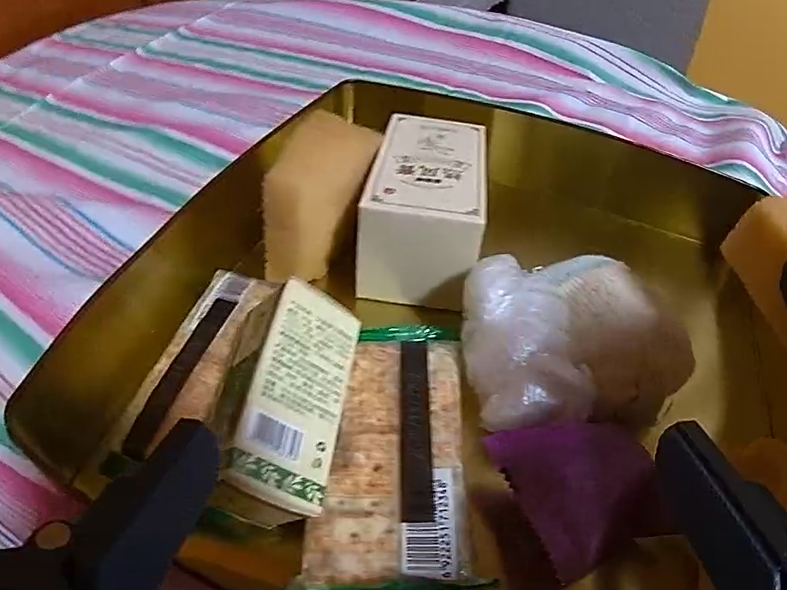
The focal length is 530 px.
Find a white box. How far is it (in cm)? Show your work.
Position in the image: (426, 205)
Edges: (359, 203), (486, 219)
Span in pixels = √((486 − 359)² + (219 − 203)²) = 128 px
True span ≈ 5.1 cm
Distance from the camera = focal length × true span / span in pixels = 530 × 5.1 / 128 = 21.1 cm
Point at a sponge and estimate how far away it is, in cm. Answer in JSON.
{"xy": [315, 193], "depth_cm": 21.0}
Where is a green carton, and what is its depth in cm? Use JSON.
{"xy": [289, 390], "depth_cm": 14.2}
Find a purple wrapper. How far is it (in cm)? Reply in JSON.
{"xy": [568, 492], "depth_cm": 13.9}
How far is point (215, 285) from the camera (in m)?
0.205
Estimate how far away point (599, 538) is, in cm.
12.8
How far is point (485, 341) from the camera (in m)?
0.179
